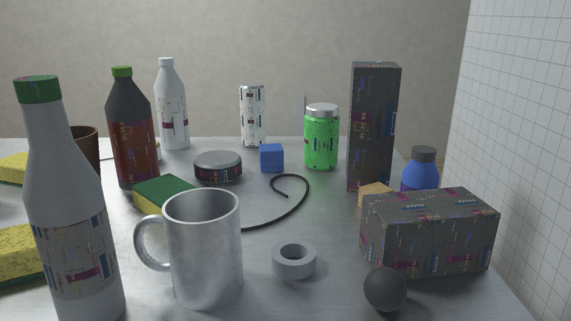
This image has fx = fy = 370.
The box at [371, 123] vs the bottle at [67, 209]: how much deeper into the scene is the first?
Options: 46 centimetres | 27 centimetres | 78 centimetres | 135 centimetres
27 centimetres
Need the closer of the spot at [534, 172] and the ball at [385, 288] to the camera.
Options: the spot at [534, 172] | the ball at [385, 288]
the ball at [385, 288]
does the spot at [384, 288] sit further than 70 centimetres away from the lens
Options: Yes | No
No
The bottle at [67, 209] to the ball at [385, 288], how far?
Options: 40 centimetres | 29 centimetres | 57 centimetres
29 centimetres
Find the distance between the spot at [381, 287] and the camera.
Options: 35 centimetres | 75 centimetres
35 centimetres
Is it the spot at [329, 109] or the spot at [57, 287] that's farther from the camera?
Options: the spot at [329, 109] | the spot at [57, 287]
the spot at [329, 109]
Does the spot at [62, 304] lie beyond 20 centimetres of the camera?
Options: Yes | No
Yes
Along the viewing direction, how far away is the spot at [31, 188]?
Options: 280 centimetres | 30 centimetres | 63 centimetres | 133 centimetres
30 centimetres
